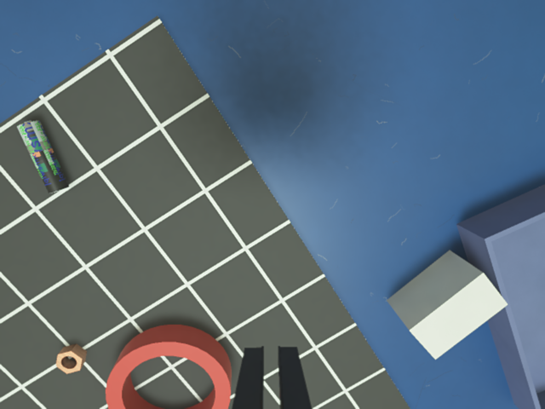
Q: Fingertips to the nut: how far? Round it.
A: About 0.25 meters
Q: From the wrist camera, does the roll of tape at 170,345 show up left or right of the gripper?
A: Left
Q: from the fingertips, is pixel 123,266 under 0.3 meters away
Answer yes or no.
A: Yes
Q: In the image from the wrist camera, what shift lines the gripper up on the battery? Round it.
A: 0.16 meters left; 0.06 meters up
Q: Specify the displacement of the fingertips to pixel 237,192, resolved along the gripper's left-right, up-down and forward-back axes. Round it.
A: 0.03 meters left; 0.02 meters up; 0.15 meters forward
Q: For the next grasp on the block, shift left or shift right?
A: Right
Q: fingertips—pixel 507,287 distance? Round it.
A: About 0.28 meters
Q: tcp to the roll of tape along the approach axis, how far
Round it.
A: About 0.12 meters
